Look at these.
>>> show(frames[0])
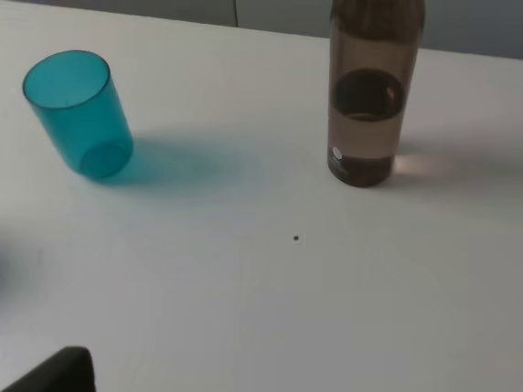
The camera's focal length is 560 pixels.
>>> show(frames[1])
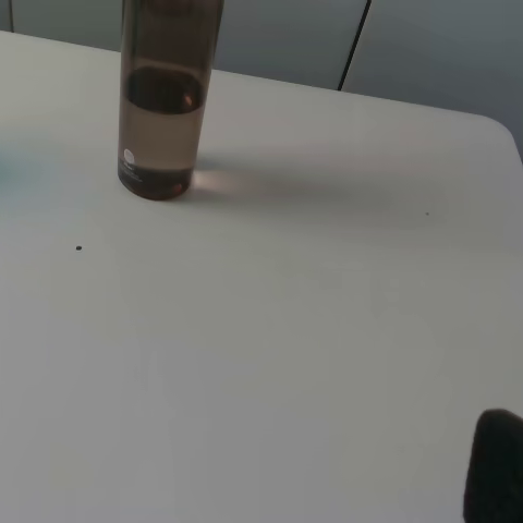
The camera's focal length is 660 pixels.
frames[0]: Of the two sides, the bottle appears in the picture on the right.
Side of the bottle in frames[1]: left.
